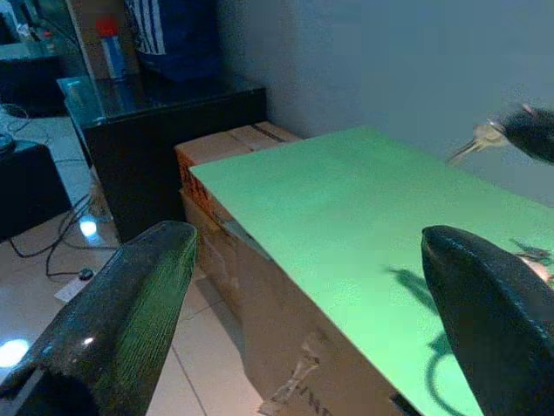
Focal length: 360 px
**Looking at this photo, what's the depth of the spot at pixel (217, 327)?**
about 93.7 cm

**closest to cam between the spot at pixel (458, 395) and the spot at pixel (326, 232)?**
the spot at pixel (458, 395)

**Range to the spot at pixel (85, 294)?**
about 6.4 cm

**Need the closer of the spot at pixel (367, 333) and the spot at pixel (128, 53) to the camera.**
the spot at pixel (367, 333)

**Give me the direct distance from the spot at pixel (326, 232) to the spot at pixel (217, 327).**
about 57.3 cm

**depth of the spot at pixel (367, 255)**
about 45.7 cm

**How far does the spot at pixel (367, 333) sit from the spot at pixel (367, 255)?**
about 11.9 cm

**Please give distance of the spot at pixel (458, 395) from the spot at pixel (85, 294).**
about 35.2 cm

